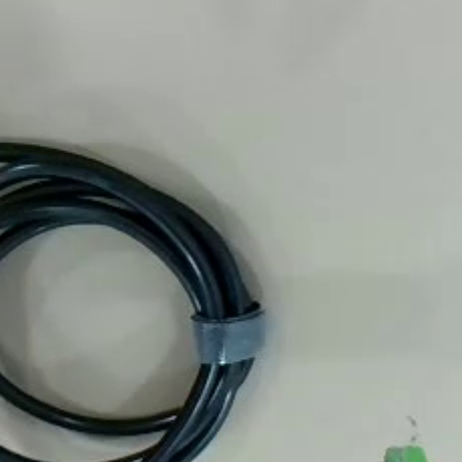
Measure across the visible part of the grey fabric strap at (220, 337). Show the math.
True size ≈ 2.1 cm
Opposite edges: (195, 342), (264, 331)
Apparent size = √((264 - 195)² + (342 - 331)²) = 70 px
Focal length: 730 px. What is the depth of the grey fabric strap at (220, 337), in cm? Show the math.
Depth = focal length · true size / apparent size = 730 · 2.1 / 70 = 21.9 cm
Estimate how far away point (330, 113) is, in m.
0.21
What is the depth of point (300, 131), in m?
0.21
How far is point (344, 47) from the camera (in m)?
0.20
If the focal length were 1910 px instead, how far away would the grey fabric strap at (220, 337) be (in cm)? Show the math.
Depth = focal length · true size / apparent size = 1910 · 2.1 / 70 = 57.3 cm
